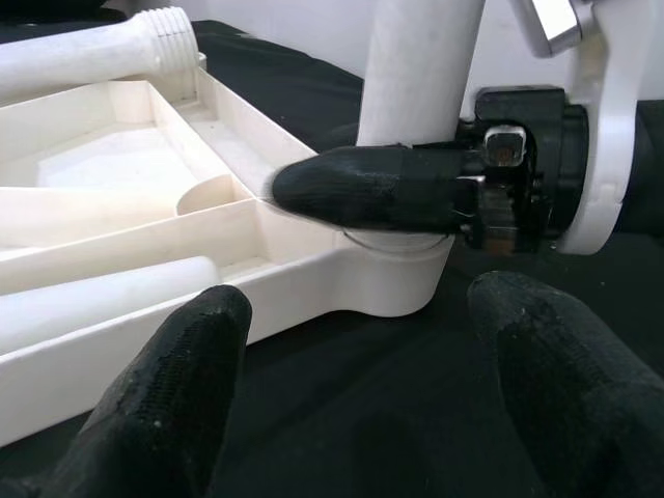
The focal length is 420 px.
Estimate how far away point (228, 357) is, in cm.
8.1
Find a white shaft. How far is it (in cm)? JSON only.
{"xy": [156, 42], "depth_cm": 35.3}
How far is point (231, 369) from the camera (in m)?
0.08
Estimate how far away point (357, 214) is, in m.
0.15
